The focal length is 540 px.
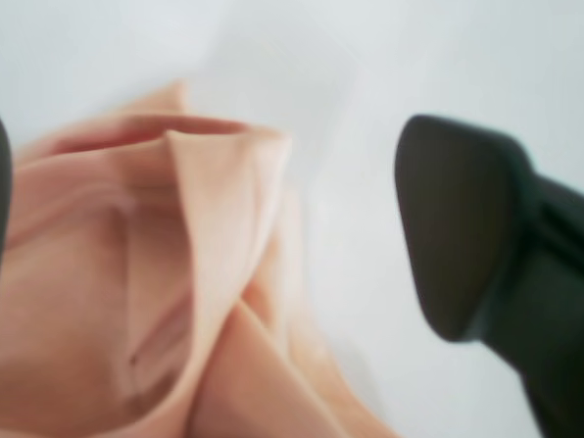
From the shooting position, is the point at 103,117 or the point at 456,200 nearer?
the point at 456,200

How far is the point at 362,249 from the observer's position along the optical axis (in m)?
0.208

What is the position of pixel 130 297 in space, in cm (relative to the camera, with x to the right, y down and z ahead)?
(-6.6, 3.2, 21.4)

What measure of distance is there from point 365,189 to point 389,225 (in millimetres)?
16

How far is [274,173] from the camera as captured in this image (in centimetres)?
21.5

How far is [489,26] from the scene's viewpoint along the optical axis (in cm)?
22.0

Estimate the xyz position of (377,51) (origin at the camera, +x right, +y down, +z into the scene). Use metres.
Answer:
(0.034, -0.069, 0.224)

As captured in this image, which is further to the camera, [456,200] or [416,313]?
[416,313]

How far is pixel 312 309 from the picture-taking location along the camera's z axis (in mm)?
206

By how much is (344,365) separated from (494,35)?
0.138 metres

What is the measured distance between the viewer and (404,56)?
0.222m

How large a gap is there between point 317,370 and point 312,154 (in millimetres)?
82

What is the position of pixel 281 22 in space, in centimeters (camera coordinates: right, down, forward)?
(-0.5, -8.6, 23.2)

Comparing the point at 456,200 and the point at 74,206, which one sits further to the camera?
the point at 74,206

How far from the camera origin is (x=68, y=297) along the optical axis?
0.217 meters

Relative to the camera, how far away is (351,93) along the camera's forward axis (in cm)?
22.1

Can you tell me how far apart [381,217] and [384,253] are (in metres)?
0.014

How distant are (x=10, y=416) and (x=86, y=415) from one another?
0.034 meters

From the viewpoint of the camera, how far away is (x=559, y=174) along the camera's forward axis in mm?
205

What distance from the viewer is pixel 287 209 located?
21.4 cm
